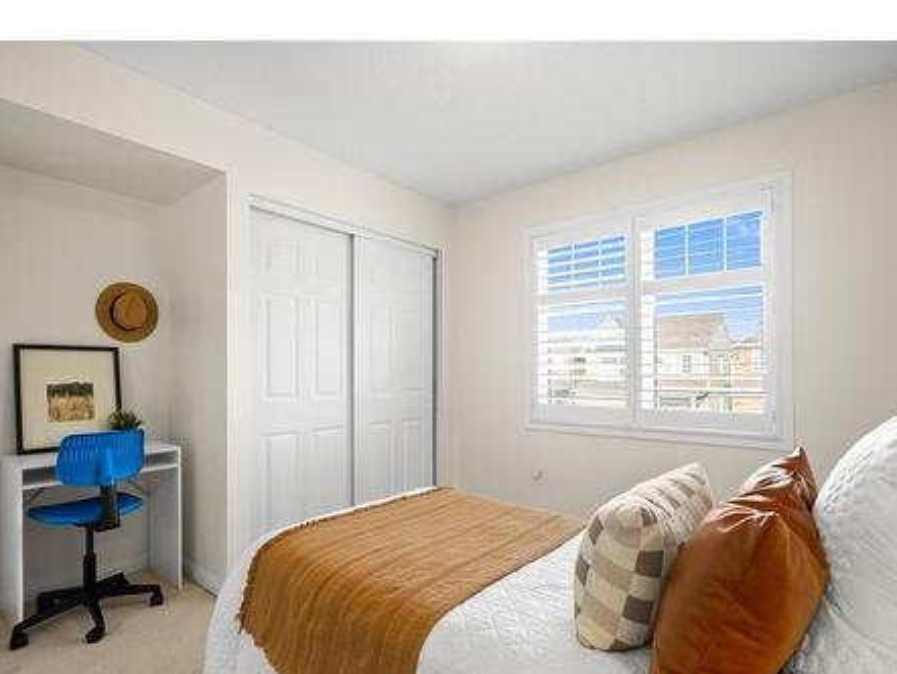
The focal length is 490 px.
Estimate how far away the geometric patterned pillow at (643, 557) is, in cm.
103.9
